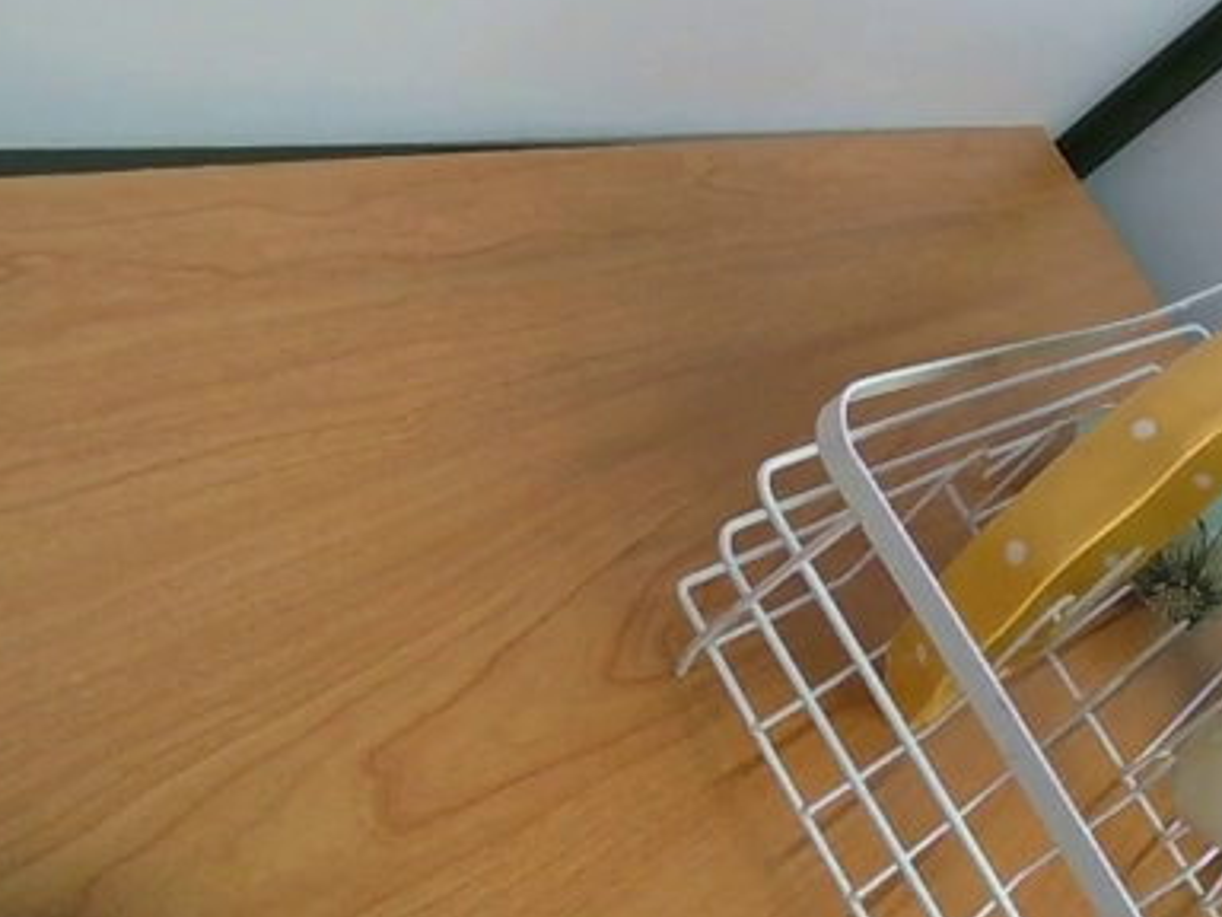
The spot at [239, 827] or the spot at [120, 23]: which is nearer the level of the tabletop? The spot at [239, 827].
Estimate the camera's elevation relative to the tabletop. About 29.2 cm.
